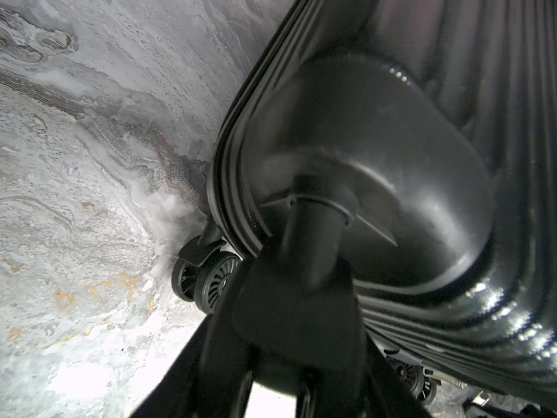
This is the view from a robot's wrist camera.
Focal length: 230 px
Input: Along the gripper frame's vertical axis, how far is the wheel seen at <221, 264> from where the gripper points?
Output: down 0.061 m
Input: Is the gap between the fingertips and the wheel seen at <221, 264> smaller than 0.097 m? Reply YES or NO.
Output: NO
